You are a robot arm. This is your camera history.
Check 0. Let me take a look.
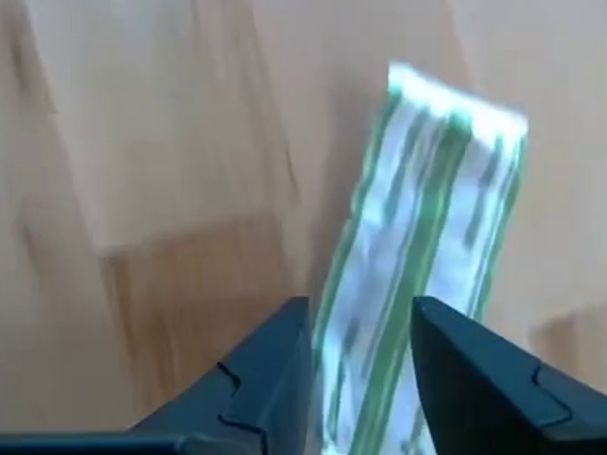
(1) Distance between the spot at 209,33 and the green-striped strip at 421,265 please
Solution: Roughly 69mm
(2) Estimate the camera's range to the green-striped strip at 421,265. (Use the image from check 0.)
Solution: Roughly 118mm
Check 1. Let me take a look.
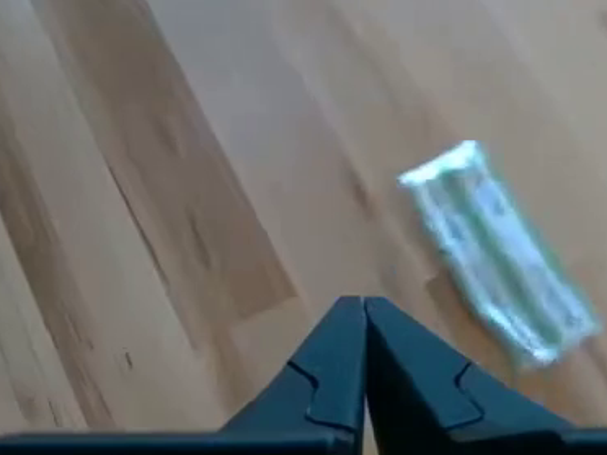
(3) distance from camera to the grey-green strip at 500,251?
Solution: Roughly 208mm
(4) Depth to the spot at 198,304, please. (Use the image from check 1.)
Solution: Roughly 202mm
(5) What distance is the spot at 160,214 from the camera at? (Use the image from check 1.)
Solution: Roughly 210mm
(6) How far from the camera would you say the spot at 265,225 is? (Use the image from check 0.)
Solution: Roughly 117mm
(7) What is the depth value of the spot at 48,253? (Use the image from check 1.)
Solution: Roughly 205mm
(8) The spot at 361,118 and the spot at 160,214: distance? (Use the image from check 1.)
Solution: Roughly 91mm
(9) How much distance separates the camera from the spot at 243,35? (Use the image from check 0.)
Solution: Roughly 115mm
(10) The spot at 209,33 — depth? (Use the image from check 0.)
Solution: Roughly 114mm
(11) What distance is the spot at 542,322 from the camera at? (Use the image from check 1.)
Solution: Roughly 202mm
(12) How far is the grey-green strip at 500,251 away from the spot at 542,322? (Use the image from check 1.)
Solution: Roughly 31mm
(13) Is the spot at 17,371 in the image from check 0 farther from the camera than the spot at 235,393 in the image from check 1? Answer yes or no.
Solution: No
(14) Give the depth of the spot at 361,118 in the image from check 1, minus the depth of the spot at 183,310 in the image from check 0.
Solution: 108mm
